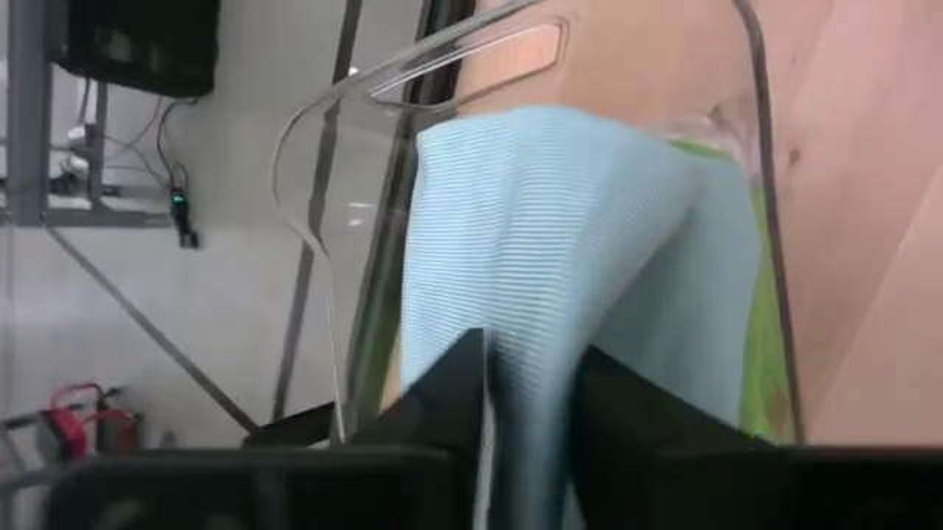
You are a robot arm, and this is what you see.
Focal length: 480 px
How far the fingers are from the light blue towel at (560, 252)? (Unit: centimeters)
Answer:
3.1 cm
